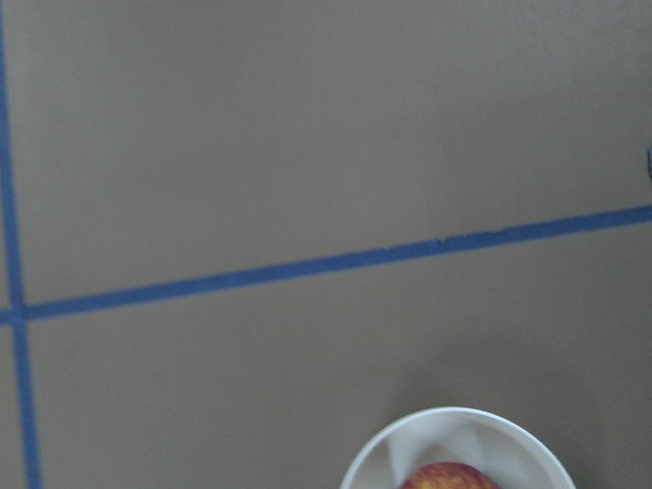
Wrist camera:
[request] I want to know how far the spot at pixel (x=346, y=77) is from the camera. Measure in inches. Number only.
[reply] 11.5
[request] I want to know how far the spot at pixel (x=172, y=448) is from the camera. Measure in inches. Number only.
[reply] 10.6
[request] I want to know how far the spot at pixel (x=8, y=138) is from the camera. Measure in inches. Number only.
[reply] 11.6
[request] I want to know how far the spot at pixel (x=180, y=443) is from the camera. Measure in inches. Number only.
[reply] 10.6
